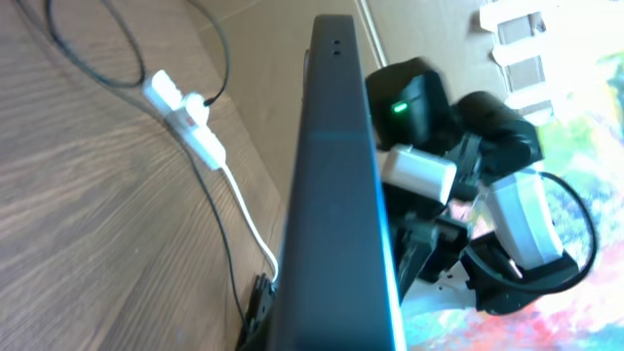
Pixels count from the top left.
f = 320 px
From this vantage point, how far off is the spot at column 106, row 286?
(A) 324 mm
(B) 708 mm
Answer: (A)
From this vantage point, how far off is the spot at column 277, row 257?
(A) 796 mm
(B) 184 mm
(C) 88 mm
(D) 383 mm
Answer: (A)
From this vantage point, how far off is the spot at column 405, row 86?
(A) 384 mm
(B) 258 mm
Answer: (B)
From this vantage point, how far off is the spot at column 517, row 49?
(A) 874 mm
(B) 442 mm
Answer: (A)
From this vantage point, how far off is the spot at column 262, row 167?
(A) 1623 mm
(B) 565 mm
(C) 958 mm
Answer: (C)
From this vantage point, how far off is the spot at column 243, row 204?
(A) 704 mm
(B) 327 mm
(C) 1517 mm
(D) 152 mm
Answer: (A)
